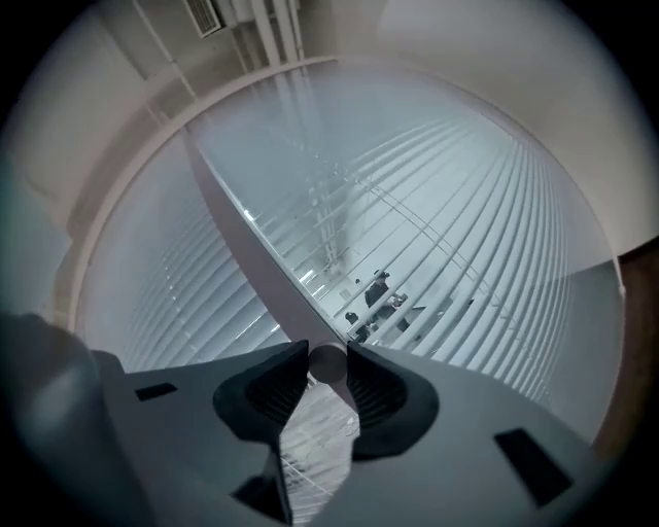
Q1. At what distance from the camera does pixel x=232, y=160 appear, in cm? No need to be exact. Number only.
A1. 23

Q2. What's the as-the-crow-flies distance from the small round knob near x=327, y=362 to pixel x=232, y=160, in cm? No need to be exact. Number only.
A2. 35

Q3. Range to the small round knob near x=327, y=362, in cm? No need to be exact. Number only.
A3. 11

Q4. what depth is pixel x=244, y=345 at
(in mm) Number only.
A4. 159

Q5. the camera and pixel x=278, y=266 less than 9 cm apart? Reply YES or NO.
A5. NO

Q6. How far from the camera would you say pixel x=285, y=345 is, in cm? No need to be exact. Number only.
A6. 10

